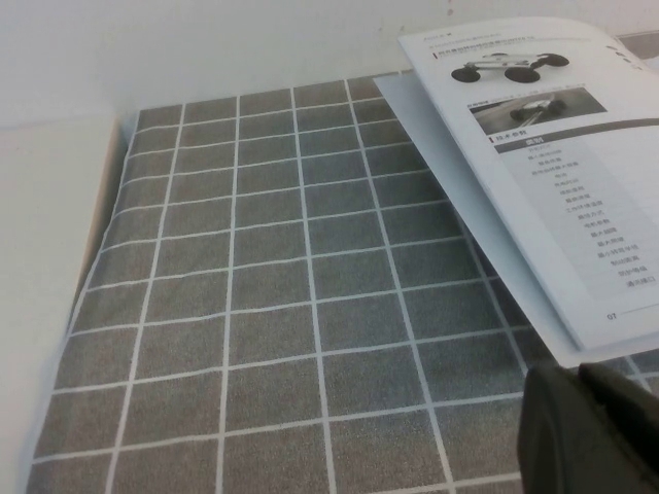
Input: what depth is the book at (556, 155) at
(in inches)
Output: 13.3 inches from the camera.
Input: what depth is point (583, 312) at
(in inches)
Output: 10.5 inches from the camera.
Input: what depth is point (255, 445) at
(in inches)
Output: 11.6 inches from the camera.
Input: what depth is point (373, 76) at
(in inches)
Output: 22.2 inches from the camera.
